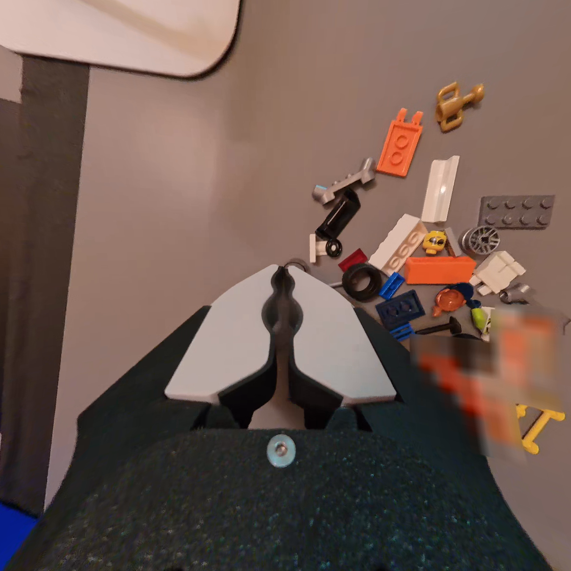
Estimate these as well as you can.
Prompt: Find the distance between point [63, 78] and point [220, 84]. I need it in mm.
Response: 104 mm

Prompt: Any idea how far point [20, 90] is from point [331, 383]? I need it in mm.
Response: 258 mm

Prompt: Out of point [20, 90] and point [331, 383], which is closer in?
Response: point [331, 383]

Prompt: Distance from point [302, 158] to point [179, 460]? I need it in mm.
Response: 146 mm

